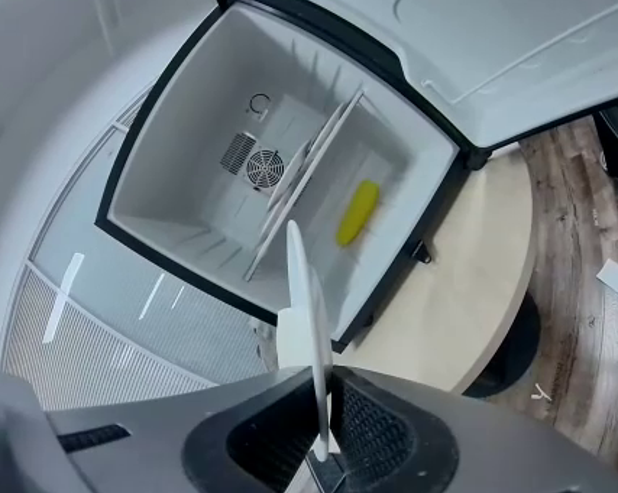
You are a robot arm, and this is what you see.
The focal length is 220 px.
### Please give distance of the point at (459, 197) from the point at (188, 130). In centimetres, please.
Around 48.1 centimetres, point to point.

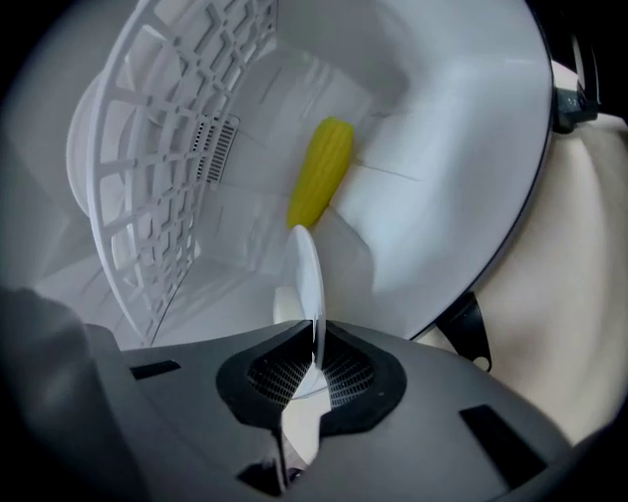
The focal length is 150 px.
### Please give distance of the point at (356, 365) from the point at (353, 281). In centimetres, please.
Around 5.8 centimetres, point to point.

